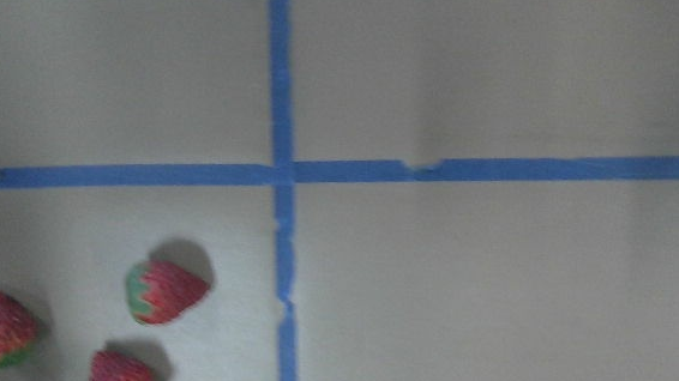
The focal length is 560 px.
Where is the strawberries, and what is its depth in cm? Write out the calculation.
Position in the image: (164, 289)
Edges: (130, 311), (186, 269)
Size in the image = sqrt((186 - 130)^2 + (311 - 269)^2) = 70 px
True size: about 3.1 cm
Distance = focal length * true size / size in the image = 560 * 3.1 / 70 = 24.8 cm
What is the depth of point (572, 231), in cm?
25.1
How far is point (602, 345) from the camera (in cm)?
26.7
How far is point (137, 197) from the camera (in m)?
0.264
